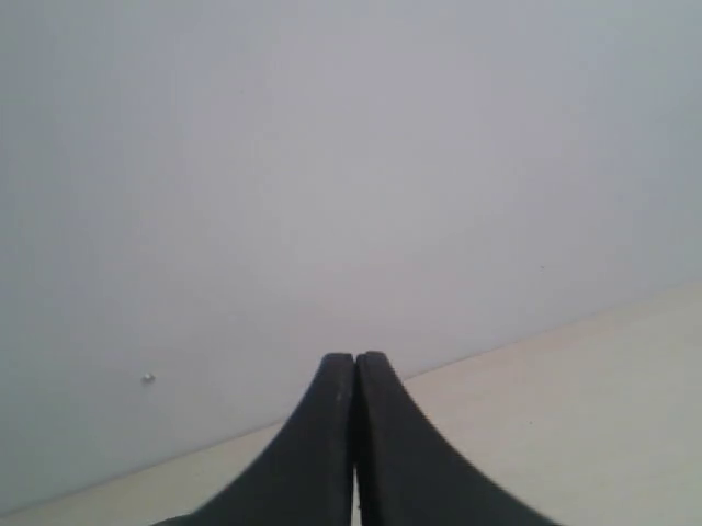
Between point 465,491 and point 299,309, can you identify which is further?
point 299,309

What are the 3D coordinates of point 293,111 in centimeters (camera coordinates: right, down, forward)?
(-6.7, -15.7, 64.8)

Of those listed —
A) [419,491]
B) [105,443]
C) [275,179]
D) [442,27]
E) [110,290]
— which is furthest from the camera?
[105,443]

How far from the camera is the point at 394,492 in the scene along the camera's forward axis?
0.221 feet

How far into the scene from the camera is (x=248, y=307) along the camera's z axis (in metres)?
0.721

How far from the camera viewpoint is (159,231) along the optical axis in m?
0.704

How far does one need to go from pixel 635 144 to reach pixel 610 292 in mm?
181

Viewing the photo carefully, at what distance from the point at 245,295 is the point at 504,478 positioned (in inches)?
15.34

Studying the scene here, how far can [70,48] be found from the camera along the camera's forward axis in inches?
25.41

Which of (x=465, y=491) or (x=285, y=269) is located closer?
(x=465, y=491)

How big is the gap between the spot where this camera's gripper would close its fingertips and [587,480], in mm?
392

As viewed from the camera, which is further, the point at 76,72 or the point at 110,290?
the point at 110,290

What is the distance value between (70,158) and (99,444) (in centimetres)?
41.7

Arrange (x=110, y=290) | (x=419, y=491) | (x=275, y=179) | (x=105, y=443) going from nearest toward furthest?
(x=419, y=491)
(x=275, y=179)
(x=110, y=290)
(x=105, y=443)

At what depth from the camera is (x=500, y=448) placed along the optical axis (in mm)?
509

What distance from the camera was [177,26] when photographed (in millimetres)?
630

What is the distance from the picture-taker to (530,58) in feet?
2.005

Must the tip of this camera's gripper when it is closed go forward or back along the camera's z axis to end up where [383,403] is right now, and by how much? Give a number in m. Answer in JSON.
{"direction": "back", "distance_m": 0.027}

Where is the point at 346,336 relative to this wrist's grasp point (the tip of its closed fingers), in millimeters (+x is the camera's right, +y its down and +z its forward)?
(-6, 93, 599)

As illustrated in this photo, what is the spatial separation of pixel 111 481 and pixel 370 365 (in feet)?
2.760

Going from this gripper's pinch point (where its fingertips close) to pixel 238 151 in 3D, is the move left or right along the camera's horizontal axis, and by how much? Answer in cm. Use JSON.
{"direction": "left", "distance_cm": 13.8}

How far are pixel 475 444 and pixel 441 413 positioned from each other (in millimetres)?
79

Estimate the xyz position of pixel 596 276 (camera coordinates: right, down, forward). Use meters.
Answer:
(0.303, 0.043, 0.669)

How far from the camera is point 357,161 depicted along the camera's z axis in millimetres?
657

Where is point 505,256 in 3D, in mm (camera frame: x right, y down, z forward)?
(194, 19, 673)

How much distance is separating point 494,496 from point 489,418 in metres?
0.535

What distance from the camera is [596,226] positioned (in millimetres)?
653
